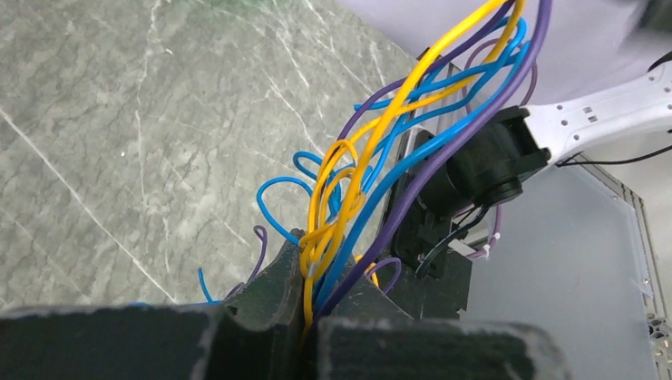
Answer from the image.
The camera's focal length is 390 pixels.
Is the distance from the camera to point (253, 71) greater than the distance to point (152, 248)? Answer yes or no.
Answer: Yes.
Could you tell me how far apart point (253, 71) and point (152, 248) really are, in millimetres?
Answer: 229 mm.
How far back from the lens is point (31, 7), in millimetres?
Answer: 349 mm.
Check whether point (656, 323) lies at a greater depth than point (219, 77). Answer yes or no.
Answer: Yes.
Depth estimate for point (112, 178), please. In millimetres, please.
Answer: 321 mm.
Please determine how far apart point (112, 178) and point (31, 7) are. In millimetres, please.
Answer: 179 mm.
